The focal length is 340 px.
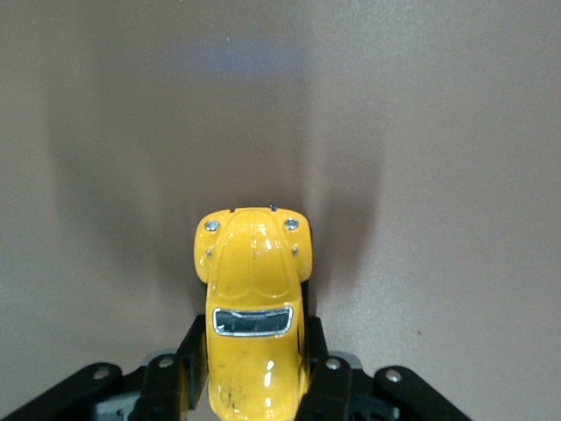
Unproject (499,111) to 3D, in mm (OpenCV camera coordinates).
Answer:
(83, -38, 129)

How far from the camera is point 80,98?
135 mm

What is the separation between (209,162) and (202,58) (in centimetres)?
4.0

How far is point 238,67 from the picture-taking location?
0.130 metres

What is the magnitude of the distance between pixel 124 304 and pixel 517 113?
0.604 ft

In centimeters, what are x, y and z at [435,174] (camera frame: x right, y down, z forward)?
(6.1, -1.5, 13.6)

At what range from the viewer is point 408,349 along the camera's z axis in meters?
0.155

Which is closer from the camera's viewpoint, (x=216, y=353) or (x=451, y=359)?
(x=216, y=353)

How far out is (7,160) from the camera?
0.469ft

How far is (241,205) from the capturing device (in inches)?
5.61

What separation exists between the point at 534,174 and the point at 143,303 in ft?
0.576

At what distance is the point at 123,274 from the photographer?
0.502 feet

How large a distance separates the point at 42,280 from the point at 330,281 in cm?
13.2

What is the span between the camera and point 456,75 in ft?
0.416

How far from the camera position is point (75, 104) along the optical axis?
0.136 meters

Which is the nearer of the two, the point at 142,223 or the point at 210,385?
the point at 210,385
